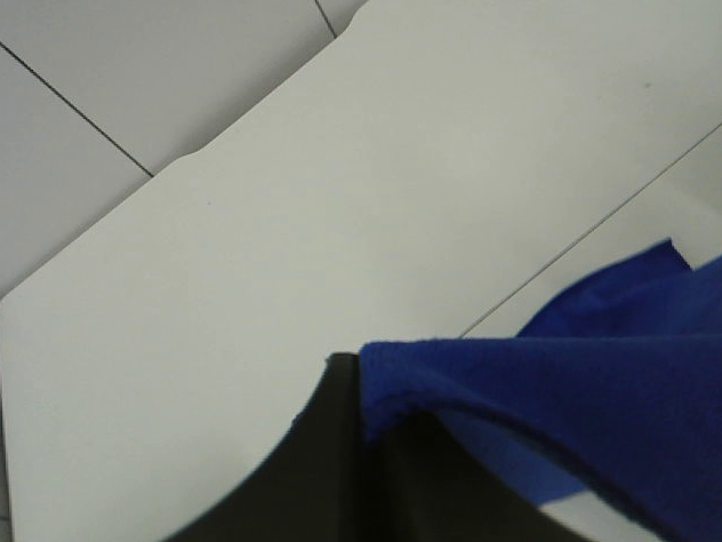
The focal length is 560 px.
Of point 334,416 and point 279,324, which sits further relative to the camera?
point 279,324

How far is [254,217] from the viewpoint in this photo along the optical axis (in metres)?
0.828

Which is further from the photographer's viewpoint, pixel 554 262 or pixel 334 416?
pixel 554 262

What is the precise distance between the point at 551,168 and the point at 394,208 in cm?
19.6

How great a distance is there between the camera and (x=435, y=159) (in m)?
0.737

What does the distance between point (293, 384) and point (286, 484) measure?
60.4 centimetres

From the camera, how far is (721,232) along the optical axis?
544 mm

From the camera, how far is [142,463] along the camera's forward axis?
699mm

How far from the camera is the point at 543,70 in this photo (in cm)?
72.9

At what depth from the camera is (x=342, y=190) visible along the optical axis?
2.565ft

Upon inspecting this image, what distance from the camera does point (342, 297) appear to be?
2.278ft

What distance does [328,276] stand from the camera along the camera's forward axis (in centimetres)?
71.9

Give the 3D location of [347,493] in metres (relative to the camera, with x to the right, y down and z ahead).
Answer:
(-0.002, 0.027, 0.071)

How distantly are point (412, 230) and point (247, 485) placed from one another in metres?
0.635

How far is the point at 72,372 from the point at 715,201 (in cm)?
84.0

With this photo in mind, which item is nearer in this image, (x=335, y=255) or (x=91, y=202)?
(x=335, y=255)

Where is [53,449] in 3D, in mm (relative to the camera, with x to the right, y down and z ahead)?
(-410, 238, 770)
